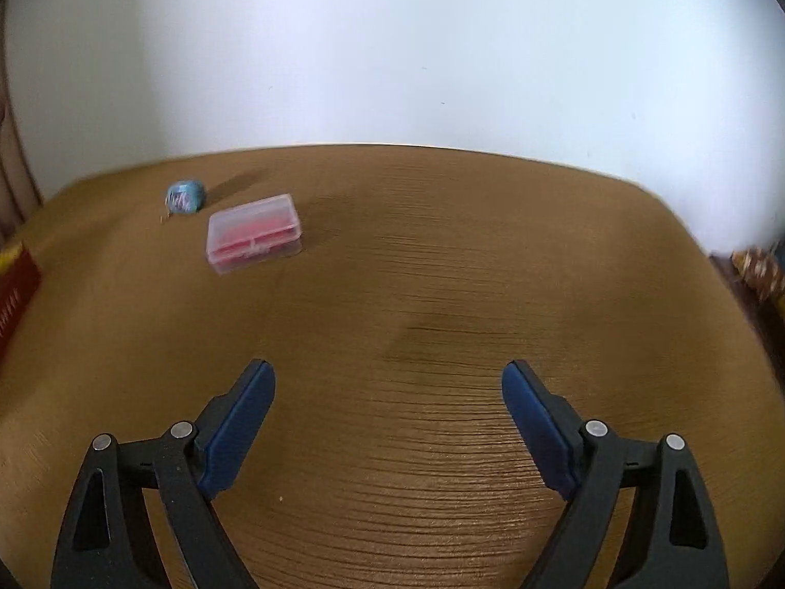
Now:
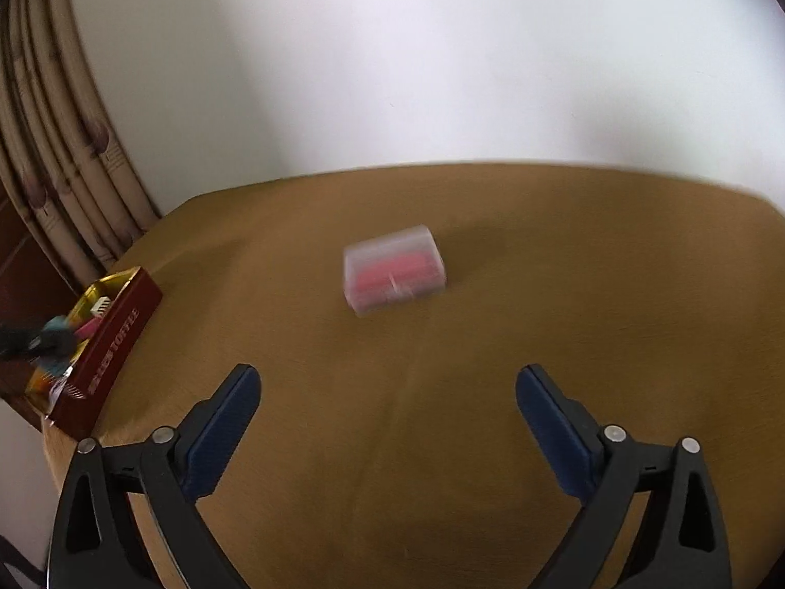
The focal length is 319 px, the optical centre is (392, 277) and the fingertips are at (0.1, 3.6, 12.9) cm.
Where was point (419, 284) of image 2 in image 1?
[277, 245]
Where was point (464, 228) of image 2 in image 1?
[324, 198]
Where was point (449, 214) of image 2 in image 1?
[311, 187]
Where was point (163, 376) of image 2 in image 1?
[44, 358]
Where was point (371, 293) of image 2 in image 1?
[232, 253]
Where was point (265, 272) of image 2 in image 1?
[137, 245]
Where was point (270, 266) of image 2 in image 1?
[142, 239]
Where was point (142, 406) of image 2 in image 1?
[27, 390]
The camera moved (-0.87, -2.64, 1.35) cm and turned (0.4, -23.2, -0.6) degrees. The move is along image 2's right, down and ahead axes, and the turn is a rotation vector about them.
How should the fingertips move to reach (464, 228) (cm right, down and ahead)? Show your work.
Match in image 1: (324, 198)
Lens distortion: too large to triangulate
Depth ~ 27.4 cm
Right of the camera ~ 6.4 cm
Down from the camera ~ -4.3 cm
From the fingertips = (right, down, depth) - fingertips = (6.4, -4.3, 27.4) - (0.1, 3.6, 12.9) = (6.3, -7.9, 14.5) cm
If I closed now, would that point be between the fingertips? no
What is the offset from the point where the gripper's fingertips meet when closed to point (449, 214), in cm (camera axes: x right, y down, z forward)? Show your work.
Match in image 1: (311, 187)
Lens distortion: too large to triangulate
Depth ~ 29.7 cm
Right of the camera ~ 5.5 cm
Down from the camera ~ -6.0 cm
From the fingertips = (right, down, depth) - fingertips = (5.5, -6.0, 29.7) - (0.1, 3.6, 12.9) = (5.4, -9.6, 16.8) cm
If I closed now, would that point be between the fingertips? no
